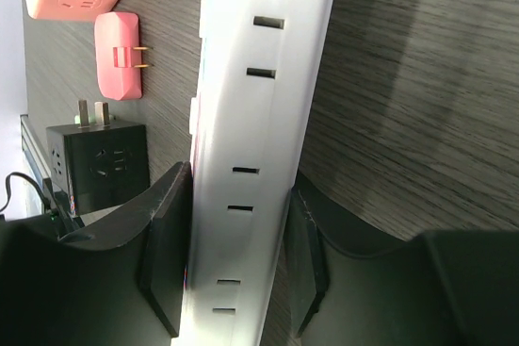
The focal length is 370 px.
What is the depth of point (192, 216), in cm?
11.6
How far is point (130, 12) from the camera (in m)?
0.268
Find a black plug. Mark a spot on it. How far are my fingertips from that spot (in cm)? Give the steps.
Where the fingertips would meet: pixel (238, 172), depth ≈ 14.9 cm
Black plug: pixel (98, 158), depth ≈ 26.1 cm
Forward = object depth - fingertip depth = 26.1 - 14.9 = 11.2 cm
Right of the fingertips ≈ -10.2 cm
Down from the fingertips ≈ 0.4 cm
Distance = sqrt(forward^2 + right^2 + down^2) = sqrt(11.2^2 + (-10.2)^2 + 0.4^2) = 15.2 cm
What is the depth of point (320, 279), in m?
0.068
